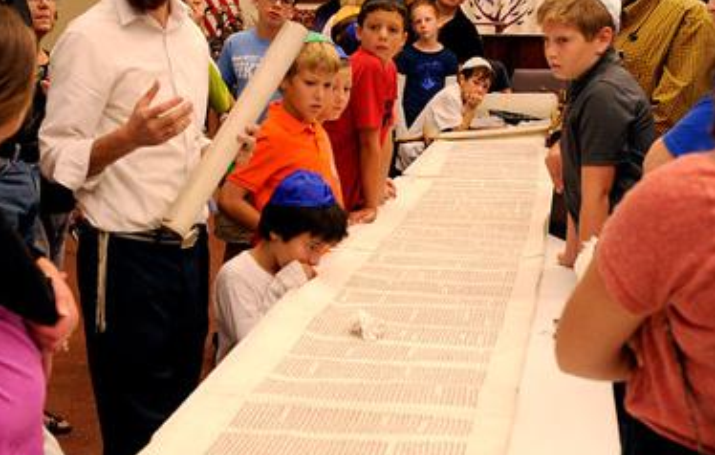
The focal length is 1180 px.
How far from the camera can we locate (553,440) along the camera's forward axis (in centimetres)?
168

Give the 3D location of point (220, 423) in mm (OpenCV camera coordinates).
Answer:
(-195, 279, 1673)

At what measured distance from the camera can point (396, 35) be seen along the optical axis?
4172 mm

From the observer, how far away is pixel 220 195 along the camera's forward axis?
318cm

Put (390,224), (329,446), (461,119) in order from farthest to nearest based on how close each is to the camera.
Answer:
(461,119), (390,224), (329,446)

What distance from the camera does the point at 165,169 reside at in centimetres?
250

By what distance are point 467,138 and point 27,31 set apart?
3.56 m

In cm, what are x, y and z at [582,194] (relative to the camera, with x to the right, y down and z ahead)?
(46, -7, 250)

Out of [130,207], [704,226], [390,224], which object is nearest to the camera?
[704,226]

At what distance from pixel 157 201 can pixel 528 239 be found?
973 mm

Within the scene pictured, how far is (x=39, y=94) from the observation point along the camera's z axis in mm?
3350

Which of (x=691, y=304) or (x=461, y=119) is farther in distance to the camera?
(x=461, y=119)

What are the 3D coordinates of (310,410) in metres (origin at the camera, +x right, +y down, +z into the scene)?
(-0.07, 0.27, 1.74)

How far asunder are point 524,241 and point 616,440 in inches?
49.6

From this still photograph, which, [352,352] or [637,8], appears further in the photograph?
[637,8]

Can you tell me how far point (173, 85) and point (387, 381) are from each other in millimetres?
951

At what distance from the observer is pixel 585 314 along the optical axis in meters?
1.15

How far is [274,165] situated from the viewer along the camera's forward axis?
121 inches

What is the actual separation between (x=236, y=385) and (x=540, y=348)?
559 millimetres

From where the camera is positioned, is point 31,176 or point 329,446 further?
point 31,176

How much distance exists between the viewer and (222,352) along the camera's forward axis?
9.38ft

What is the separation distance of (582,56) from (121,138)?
0.99m

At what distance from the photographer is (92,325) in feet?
8.24
